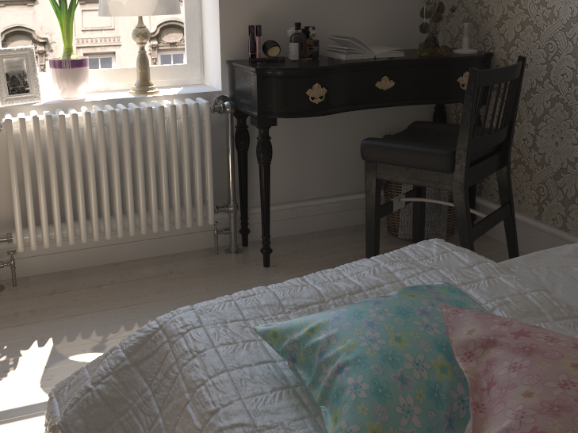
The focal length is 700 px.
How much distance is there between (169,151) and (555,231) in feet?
5.15

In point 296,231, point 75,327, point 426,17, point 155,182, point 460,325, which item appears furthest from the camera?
point 296,231

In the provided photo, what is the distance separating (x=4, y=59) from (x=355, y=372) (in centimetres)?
217

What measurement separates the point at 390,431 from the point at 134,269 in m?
2.11

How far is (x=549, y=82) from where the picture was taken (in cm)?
276

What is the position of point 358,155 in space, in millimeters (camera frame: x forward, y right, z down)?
(3305, 328, -286)

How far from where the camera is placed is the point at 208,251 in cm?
308

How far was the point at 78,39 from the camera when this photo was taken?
9.44 ft

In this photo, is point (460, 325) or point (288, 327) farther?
point (288, 327)

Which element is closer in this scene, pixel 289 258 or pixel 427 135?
pixel 427 135

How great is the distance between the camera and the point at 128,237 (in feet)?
9.69

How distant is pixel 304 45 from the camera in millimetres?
2812

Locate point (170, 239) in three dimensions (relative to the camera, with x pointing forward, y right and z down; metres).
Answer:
(3.03, -0.51, 0.10)

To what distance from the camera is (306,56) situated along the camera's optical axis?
2842mm

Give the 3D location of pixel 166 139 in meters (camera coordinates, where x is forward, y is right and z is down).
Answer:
(2.83, -0.50, -0.31)

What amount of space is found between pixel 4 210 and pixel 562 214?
2.19 m

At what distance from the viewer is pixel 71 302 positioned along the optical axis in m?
2.60

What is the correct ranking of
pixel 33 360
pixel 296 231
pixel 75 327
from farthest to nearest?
pixel 296 231
pixel 75 327
pixel 33 360

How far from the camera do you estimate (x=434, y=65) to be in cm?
286

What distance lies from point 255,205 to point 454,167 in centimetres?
110

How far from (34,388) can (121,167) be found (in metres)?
1.03

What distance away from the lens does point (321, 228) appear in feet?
10.9
